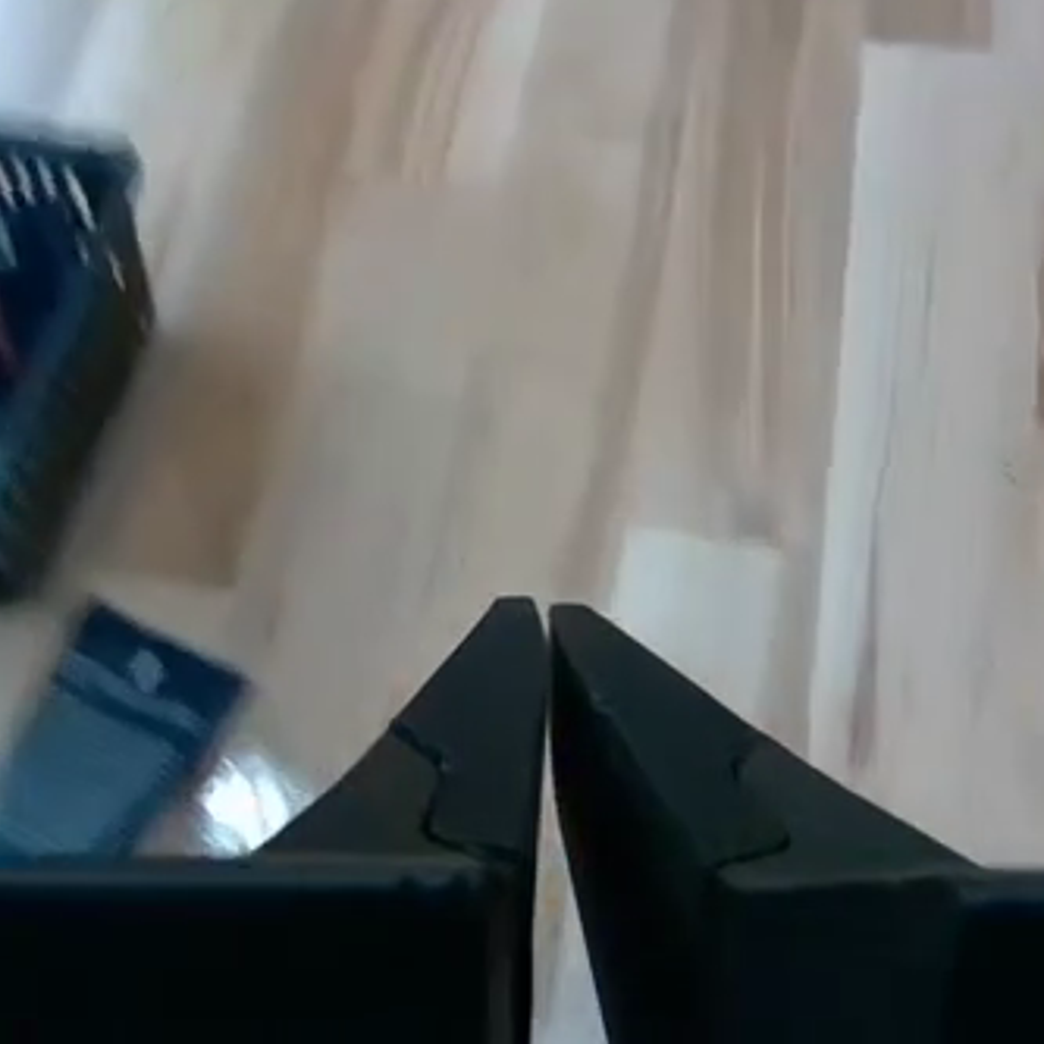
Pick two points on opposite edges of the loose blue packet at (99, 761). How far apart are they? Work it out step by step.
Real span ~ 3.8 cm
Edge pixels: (27, 720), (177, 805)
Apparent span = sqrt((177 - 27)**2 + (805 - 720)**2) = 172 px
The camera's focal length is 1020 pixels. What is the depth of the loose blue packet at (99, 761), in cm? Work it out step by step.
Depth = focal length * real span / apparent span = 1020 * 3.8 / 172 = 22.5 cm
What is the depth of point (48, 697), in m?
0.22
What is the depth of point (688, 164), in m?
0.26
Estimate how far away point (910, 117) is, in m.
0.26
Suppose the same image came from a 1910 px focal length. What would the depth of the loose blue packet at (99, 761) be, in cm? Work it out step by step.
Depth = focal length * real span / apparent span = 1910 * 3.8 / 172 = 42.2 cm
